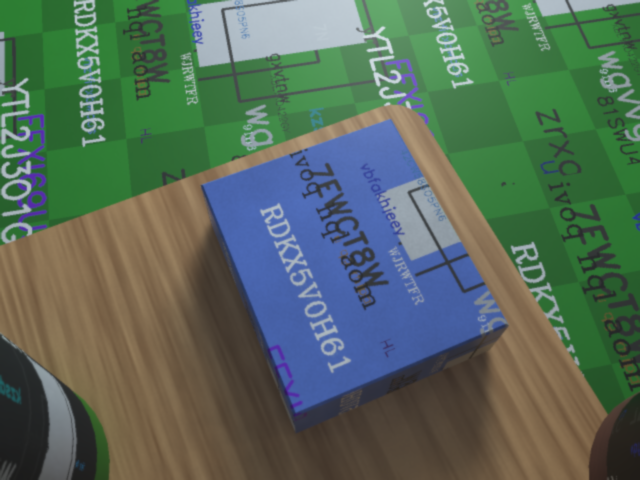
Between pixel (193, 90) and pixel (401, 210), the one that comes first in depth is pixel (401, 210).
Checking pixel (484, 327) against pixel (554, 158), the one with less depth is pixel (484, 327).
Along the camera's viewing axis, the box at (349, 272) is 221 millimetres out.
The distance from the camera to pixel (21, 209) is 261 millimetres.
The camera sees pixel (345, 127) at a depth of 279 millimetres.
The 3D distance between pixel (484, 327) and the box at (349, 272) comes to 45 millimetres.
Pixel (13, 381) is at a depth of 151 millimetres.
